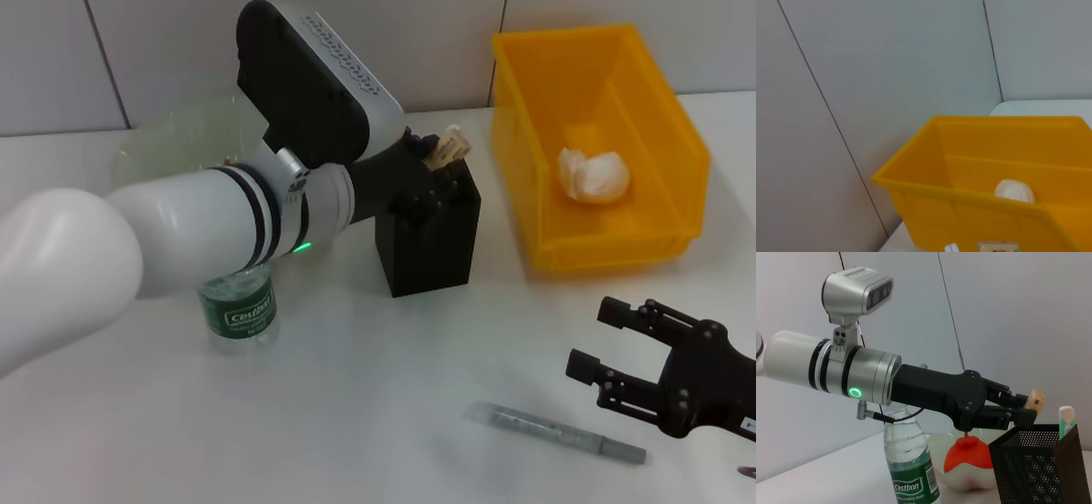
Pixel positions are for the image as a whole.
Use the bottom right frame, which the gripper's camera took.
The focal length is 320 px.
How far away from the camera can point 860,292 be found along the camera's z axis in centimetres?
29.3

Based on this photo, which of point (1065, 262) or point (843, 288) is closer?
point (843, 288)

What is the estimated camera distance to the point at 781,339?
1.154 ft

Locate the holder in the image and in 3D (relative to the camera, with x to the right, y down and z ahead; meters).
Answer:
[1034,467], at (0.106, 0.088, 0.316)

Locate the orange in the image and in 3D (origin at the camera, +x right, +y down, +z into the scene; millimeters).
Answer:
(968,454), at (62, 115, 481)

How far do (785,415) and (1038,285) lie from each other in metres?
0.69

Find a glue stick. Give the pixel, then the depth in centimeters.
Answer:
(1066,421), 34.3 centimeters

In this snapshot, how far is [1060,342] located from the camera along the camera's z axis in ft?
1.68

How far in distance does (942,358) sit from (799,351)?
0.42m

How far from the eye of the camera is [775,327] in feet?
2.77

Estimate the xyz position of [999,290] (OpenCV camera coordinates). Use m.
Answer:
(0.128, -0.158, 0.571)

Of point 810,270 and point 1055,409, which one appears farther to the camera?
point 810,270

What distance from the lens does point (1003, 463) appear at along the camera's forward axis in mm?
338

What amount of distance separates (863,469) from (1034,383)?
408 millimetres

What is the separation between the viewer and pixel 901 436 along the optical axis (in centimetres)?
41.8

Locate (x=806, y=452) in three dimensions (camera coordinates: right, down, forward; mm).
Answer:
(-331, 201, 877)

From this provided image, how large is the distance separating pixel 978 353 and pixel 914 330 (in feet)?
0.68

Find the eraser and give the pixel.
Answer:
[1036, 399]

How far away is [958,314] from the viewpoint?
0.66 meters

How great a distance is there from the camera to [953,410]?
340mm

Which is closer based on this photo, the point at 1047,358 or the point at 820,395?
the point at 1047,358
